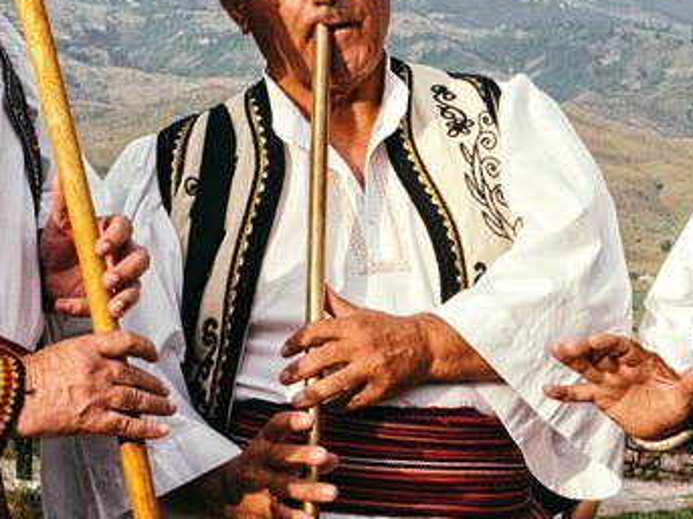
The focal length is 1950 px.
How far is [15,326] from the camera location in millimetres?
3302

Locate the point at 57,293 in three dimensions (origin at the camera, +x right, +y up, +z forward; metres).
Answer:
(-0.50, -0.06, 3.40)

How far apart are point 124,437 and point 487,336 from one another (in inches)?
33.5

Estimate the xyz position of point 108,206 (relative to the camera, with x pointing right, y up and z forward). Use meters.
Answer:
(-0.46, 0.10, 3.75)

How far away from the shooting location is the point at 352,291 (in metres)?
3.82

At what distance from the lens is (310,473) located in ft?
11.6

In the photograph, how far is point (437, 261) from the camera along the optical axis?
12.6 feet

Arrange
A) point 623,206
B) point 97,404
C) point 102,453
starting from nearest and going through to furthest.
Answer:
point 97,404 → point 102,453 → point 623,206

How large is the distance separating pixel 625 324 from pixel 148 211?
38.1 inches

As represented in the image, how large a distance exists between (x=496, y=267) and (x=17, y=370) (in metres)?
1.09

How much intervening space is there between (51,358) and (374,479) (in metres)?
0.90

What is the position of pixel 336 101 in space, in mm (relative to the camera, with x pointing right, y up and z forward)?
(-20, 316, 3909)

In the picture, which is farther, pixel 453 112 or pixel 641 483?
pixel 641 483

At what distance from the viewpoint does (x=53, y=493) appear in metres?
3.77

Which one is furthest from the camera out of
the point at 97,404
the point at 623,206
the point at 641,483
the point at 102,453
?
the point at 623,206

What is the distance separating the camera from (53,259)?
11.2 ft

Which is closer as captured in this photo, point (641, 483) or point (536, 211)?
point (536, 211)

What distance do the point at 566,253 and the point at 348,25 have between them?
2.02ft

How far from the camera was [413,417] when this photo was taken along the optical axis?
3.74m

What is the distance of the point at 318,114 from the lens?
3.59m

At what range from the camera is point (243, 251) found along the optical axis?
3749mm

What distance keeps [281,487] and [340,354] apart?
0.89ft
